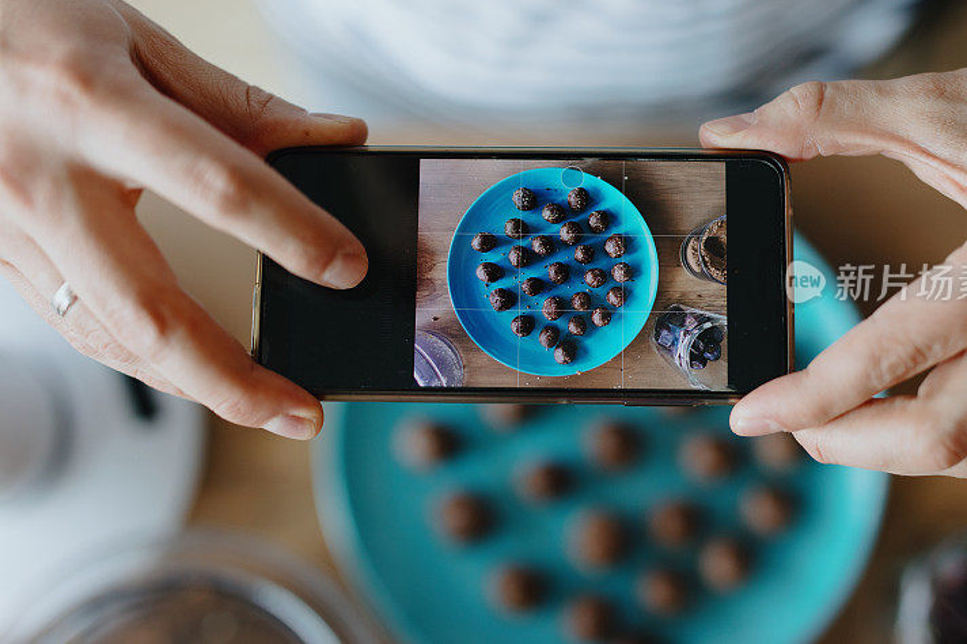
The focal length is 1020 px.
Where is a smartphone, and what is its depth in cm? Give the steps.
Pixel: (538, 277)
Edges: (257, 285), (787, 269)
Size in pixels = √((787 − 257)² + (285 − 269)²) = 530 px
Actual size ≈ 15.6 cm
Depth = focal length × actual size / size in pixels = 1020 × 15.6 / 530 = 30.0 cm
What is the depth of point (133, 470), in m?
0.355
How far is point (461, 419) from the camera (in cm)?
39.3
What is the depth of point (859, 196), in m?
0.397
